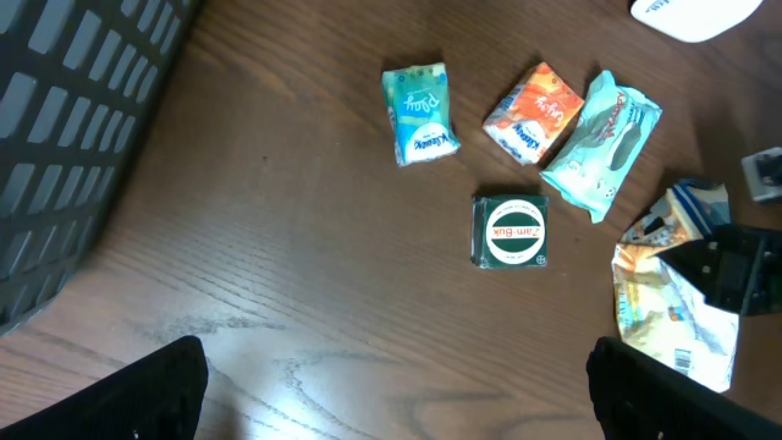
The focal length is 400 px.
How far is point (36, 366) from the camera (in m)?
0.304
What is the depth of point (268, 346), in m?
0.335
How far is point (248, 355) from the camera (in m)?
0.333
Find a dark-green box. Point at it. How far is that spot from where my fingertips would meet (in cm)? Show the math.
Where the fingertips would meet: at (390, 361), depth ≈ 9.5 cm
Dark-green box: at (508, 215), depth ≈ 34.0 cm
Ahead = object depth - fingertip depth = 34.0 - 9.5 = 24.5 cm
Right of the fingertips ≈ 9.9 cm
Down from the fingertips ≈ -3.8 cm
Straight-line distance = √(ahead² + right² + down²) = √(24.5² + 9.9² + (-3.8)²) = 26.7 cm
